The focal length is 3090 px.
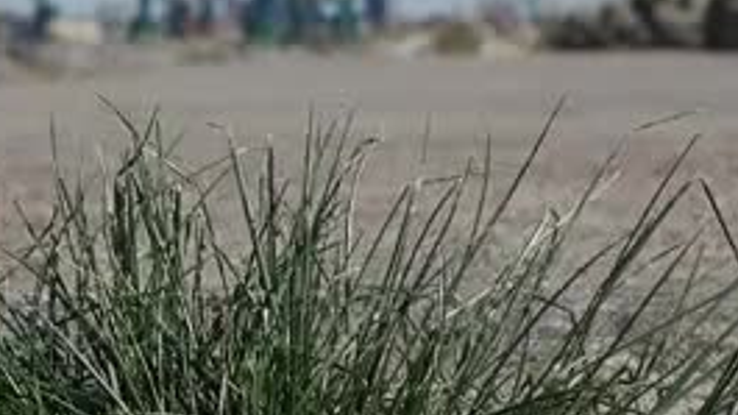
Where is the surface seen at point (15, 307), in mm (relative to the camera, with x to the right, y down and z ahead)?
(-520, 148, 4540)

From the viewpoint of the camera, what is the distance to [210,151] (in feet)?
40.2

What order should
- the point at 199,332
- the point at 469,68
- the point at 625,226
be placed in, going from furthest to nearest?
1. the point at 469,68
2. the point at 625,226
3. the point at 199,332

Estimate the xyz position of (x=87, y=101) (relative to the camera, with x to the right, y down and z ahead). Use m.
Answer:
(-1.85, -0.69, 20.27)

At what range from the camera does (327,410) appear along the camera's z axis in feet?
13.9

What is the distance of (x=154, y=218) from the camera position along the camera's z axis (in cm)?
443

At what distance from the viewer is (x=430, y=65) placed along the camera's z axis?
36.3 meters

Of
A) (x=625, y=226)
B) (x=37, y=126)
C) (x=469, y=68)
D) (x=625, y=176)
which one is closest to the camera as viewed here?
(x=625, y=226)

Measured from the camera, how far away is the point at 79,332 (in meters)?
4.40

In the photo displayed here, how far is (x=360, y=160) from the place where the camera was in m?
4.49

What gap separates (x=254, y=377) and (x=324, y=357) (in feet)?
0.52

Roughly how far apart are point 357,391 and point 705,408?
1.56ft

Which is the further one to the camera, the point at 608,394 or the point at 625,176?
the point at 625,176

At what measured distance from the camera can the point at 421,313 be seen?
472 centimetres

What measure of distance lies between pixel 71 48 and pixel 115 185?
33385mm

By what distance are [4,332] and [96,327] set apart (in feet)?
1.33

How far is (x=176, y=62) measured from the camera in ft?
140

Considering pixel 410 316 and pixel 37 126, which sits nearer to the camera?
pixel 410 316

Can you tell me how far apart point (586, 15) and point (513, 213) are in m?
57.8

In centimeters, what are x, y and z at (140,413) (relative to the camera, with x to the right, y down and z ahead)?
(-31, 28, 425)

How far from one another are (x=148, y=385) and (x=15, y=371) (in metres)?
0.19

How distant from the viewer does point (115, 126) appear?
1461 cm
